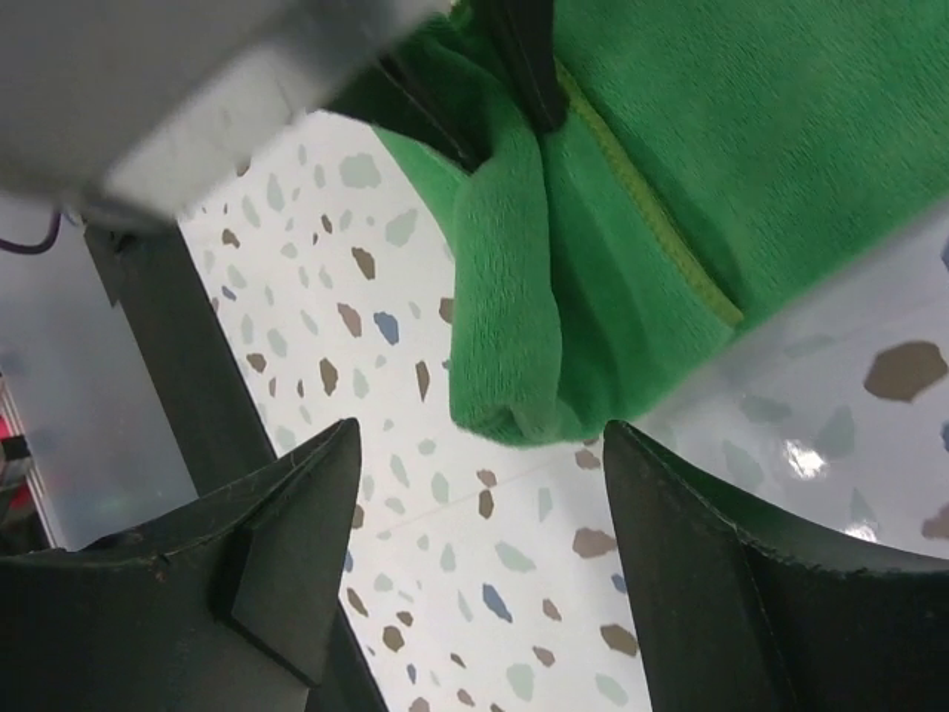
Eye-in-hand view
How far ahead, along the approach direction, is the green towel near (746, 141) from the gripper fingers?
66 mm more.
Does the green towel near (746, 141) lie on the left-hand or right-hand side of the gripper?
The answer is right.
